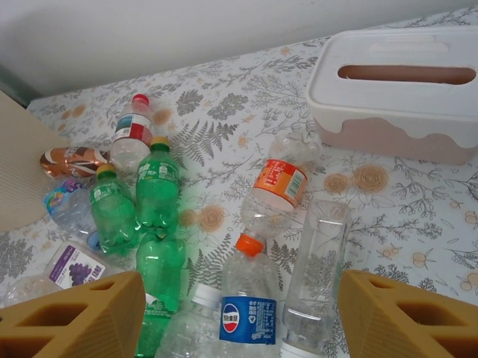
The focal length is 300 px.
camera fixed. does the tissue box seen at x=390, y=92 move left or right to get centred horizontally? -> left
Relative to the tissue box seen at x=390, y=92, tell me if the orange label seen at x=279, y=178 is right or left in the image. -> left
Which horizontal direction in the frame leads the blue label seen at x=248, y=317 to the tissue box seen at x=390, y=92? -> right
